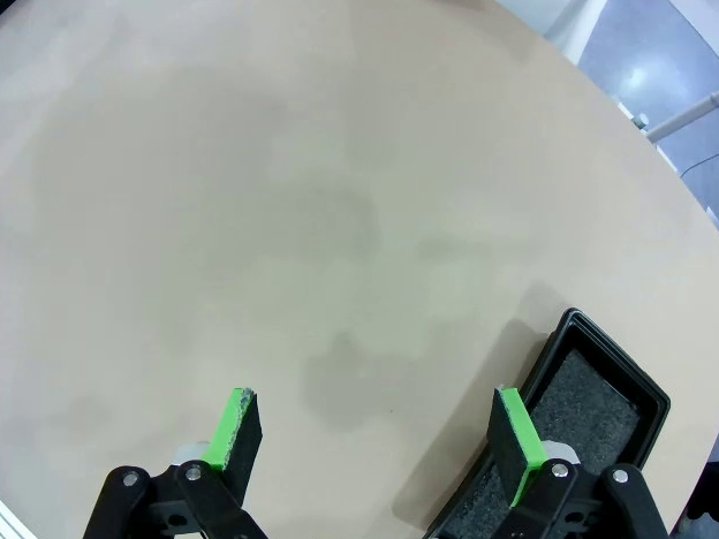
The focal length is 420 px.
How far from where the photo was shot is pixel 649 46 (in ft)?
4.221

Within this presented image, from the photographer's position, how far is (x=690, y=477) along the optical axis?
282 mm

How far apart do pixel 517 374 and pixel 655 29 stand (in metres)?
2.019

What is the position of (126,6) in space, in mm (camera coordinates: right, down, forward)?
(-201, -227, 265)

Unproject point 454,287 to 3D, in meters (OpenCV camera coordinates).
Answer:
(0.063, 0.012, 0.271)

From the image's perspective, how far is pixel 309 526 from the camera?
23.0 centimetres

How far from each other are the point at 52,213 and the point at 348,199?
0.211m

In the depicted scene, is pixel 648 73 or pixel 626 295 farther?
pixel 648 73

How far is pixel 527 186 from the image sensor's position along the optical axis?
293 millimetres

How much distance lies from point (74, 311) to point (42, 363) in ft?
0.150

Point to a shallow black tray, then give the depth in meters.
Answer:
(593, 389), 0.263 meters

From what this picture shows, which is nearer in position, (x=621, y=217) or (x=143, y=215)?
(x=143, y=215)

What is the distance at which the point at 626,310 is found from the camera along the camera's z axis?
0.959 ft

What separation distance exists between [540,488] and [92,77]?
0.364 metres

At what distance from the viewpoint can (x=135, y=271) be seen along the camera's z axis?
0.784 feet

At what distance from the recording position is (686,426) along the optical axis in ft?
0.944

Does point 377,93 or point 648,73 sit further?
point 648,73

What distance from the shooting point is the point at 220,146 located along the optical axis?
10.25 inches
